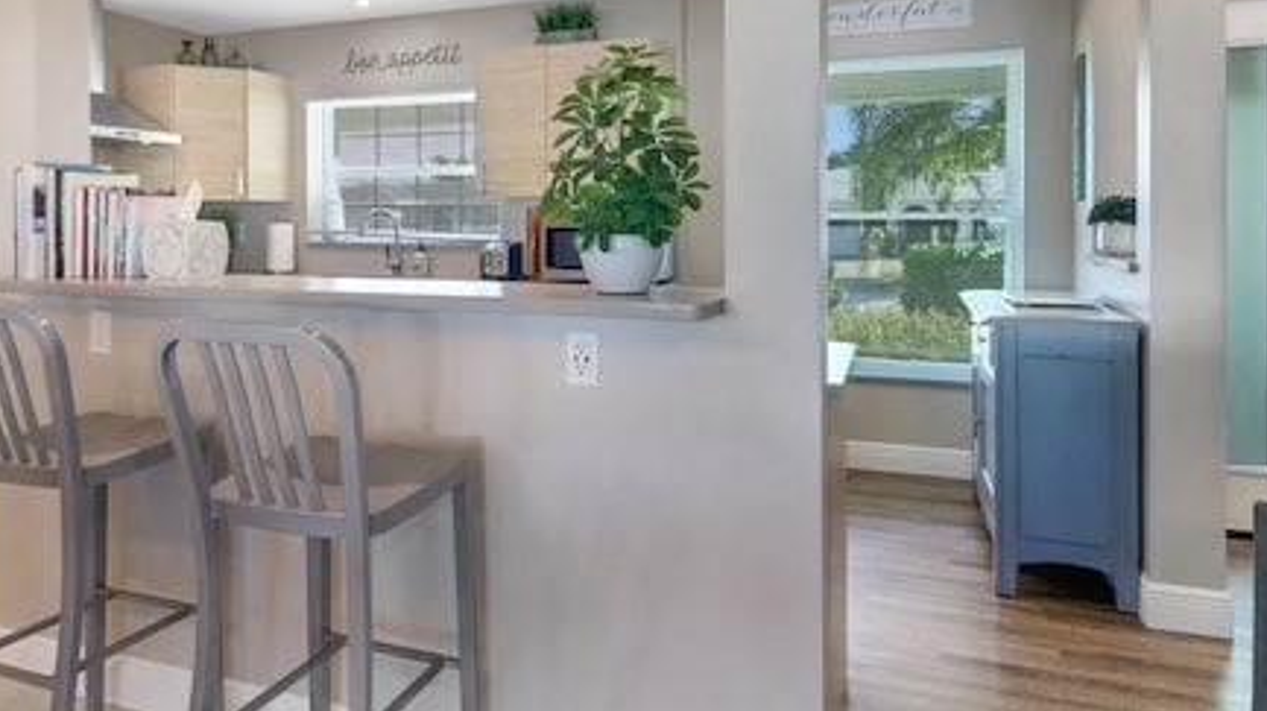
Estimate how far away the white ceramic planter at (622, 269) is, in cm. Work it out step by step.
Opposite edges: (580, 255), (662, 255)
Physical size ≈ 17.8 cm
Apparent size = 662 - 580 = 82 px
Focal length ≈ 890 px
Depth = focal length · physical size / apparent size = 890 · 17.8 / 82 = 193.2 cm
